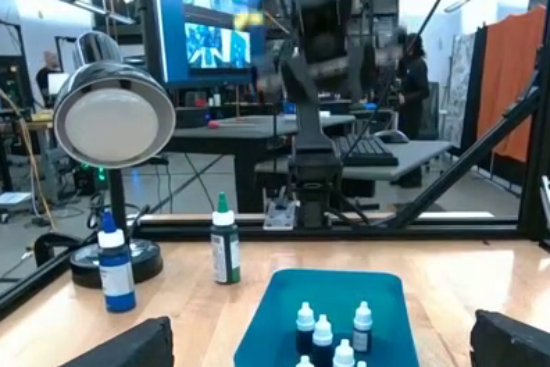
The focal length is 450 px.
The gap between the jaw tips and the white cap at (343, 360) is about 26.5 cm.
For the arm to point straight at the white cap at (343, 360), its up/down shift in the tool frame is 15.4 cm down.
